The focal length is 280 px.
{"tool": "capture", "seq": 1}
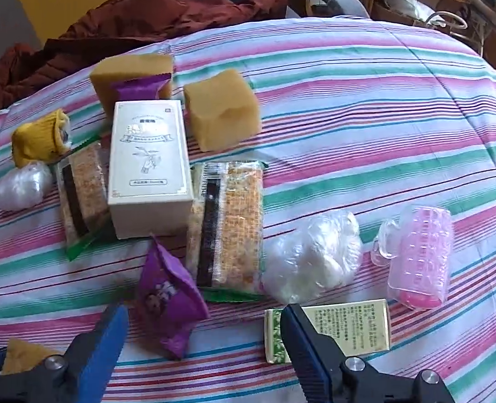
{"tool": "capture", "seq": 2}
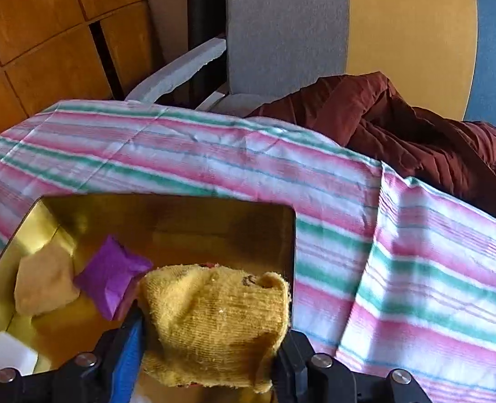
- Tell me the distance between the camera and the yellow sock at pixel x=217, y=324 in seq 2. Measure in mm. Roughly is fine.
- 88 millimetres
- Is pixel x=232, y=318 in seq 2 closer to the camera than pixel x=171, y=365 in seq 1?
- yep
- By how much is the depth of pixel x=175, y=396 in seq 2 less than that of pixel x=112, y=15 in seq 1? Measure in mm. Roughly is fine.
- 222 millimetres
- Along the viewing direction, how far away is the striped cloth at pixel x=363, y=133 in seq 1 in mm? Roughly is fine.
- 246 millimetres
